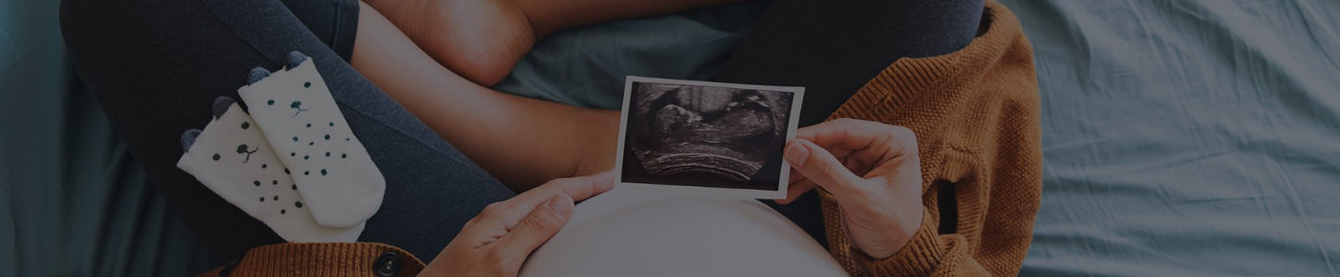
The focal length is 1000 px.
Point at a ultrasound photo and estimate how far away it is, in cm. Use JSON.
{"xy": [707, 136], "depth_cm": 55.4}
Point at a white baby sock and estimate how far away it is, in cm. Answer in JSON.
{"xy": [254, 176], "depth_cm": 61.6}
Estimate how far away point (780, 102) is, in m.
0.55
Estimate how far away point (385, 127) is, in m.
0.64
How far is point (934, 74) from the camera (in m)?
0.65
